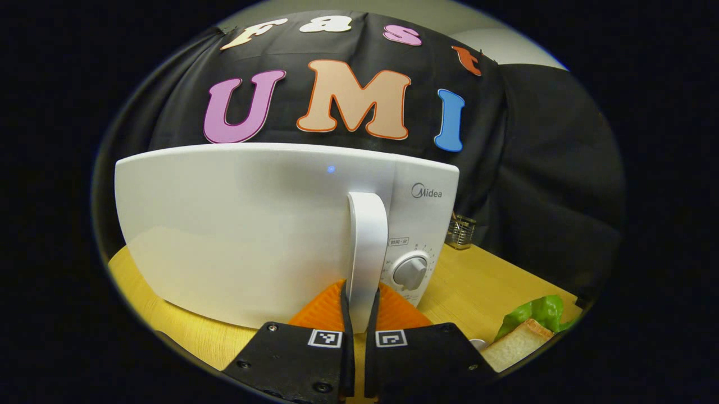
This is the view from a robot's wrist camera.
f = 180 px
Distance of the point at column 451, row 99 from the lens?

Roughly 0.513 m.

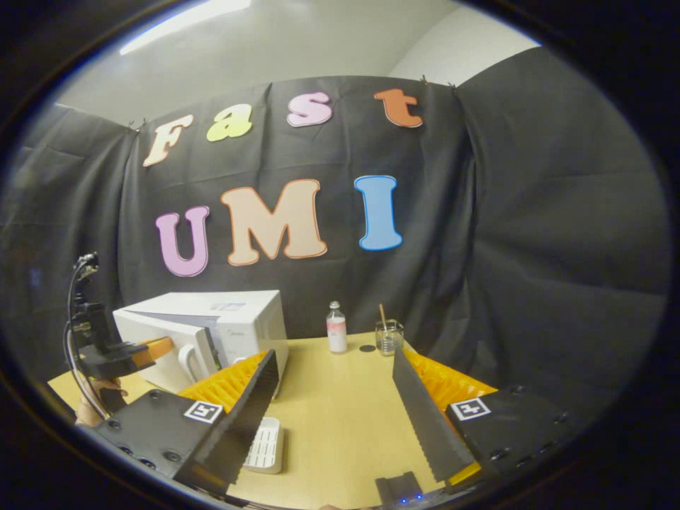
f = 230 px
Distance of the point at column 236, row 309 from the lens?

Roughly 0.465 m.

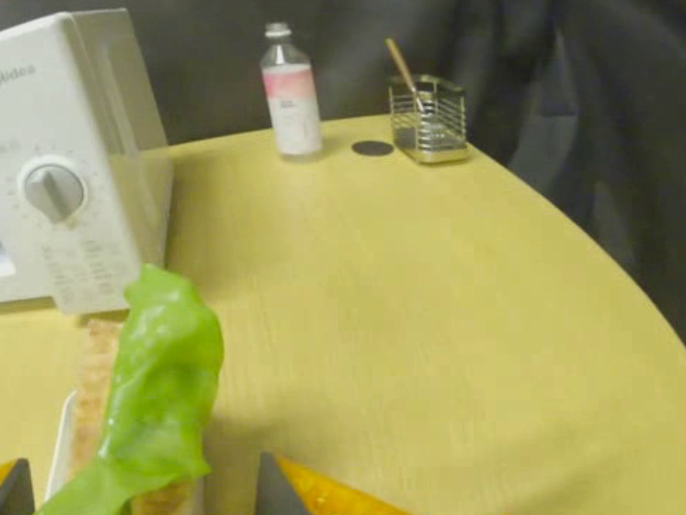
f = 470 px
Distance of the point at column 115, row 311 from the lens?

Roughly 0.323 m.

